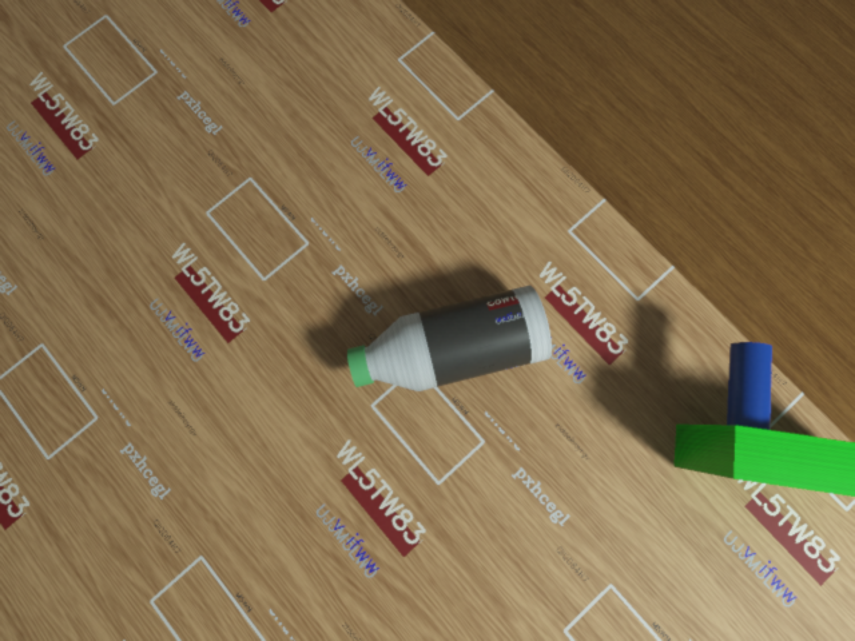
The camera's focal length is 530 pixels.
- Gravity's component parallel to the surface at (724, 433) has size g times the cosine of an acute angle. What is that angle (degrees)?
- 0°.
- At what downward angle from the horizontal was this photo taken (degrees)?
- 79°.
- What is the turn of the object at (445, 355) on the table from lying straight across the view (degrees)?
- 14°.
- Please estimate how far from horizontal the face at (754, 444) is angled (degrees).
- 0°.
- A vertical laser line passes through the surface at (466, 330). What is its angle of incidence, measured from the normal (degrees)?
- 5°.
